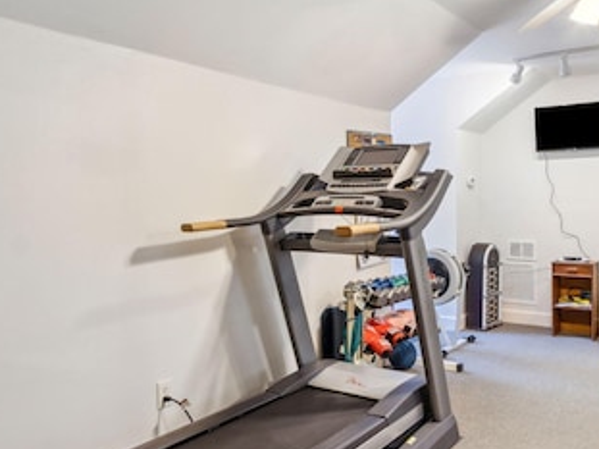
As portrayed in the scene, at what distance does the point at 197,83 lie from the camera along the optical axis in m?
2.95

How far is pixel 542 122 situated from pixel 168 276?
4.15 meters

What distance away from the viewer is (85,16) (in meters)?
2.39

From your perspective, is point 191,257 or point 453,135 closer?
point 191,257

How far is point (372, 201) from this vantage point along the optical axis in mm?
2887

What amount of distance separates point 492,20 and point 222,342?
274 cm

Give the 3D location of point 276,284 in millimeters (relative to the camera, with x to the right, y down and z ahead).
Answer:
(-115, 339, 3202)

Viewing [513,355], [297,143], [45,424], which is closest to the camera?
[45,424]

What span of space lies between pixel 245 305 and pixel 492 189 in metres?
3.56

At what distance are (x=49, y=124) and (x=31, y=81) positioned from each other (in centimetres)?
17

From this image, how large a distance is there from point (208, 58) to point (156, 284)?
1.17m

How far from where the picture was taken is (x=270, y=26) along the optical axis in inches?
116

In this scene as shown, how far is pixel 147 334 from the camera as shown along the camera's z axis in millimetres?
2733

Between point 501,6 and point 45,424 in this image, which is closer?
point 45,424

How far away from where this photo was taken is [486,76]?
5.22 metres

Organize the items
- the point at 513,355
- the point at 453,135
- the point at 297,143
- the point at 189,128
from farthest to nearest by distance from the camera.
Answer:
the point at 453,135 > the point at 513,355 > the point at 297,143 > the point at 189,128

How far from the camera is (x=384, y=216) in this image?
9.27 ft

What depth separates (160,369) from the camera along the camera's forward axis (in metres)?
2.79

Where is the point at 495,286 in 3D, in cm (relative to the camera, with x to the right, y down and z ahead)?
(202, 63, 546)

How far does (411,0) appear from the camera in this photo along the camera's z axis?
3264 millimetres

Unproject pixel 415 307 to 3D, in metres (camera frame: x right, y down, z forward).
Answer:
(0.61, 0.43, 2.83)

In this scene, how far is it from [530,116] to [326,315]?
331 centimetres

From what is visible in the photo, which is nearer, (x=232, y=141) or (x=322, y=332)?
(x=232, y=141)
